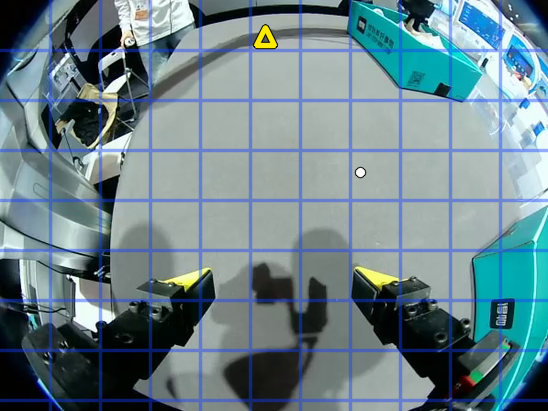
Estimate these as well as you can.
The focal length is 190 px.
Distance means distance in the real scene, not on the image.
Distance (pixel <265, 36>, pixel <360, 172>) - 53.7 centimeters
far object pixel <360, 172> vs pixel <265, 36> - Pixel <265, 36>
